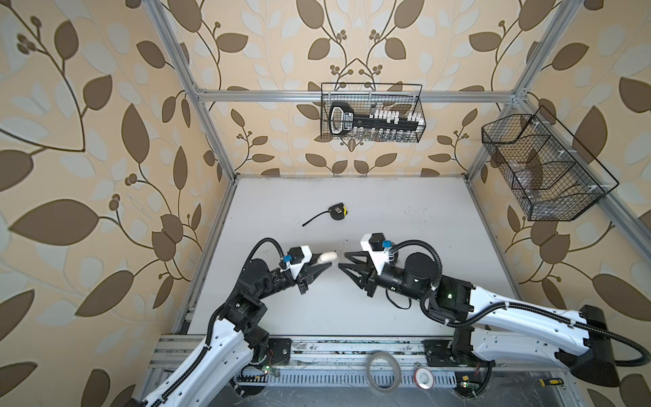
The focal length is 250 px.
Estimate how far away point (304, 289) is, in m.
0.640
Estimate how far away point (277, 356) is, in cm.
74.2
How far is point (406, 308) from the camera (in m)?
0.585
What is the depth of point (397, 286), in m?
0.545
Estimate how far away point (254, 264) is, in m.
0.562
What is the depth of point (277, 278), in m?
0.596
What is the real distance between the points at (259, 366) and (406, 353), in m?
0.438
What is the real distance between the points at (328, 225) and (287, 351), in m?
0.476
